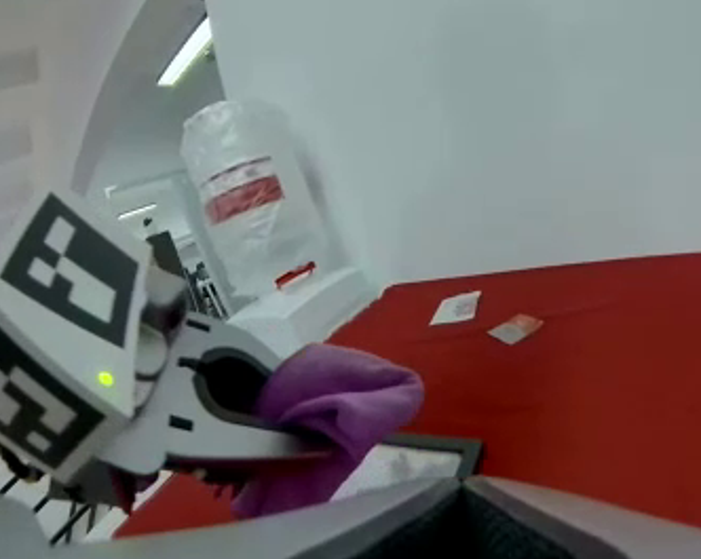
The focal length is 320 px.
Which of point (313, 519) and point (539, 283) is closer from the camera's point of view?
point (313, 519)

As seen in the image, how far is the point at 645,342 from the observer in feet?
0.899

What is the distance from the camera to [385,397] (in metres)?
0.166

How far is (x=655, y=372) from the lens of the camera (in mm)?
227

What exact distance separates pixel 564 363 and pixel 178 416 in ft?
1.246

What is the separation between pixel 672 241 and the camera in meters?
0.422

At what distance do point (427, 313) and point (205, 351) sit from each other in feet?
1.670

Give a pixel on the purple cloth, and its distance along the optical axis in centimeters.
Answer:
[328, 397], 17.0 centimeters

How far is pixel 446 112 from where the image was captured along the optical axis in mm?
649

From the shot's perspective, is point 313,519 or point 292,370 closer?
point 313,519

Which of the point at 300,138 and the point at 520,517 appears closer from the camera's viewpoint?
the point at 520,517

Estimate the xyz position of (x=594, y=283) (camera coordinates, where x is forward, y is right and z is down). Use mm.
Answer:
(458, 427, -3)

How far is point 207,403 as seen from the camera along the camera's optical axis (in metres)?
0.158

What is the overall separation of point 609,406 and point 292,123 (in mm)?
1000

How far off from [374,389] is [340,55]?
2.799ft

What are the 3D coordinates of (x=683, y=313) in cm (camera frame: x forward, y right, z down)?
(28.0, 44.4, 3.3)

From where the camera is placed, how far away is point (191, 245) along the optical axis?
4.796m

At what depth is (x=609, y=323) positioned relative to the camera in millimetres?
341
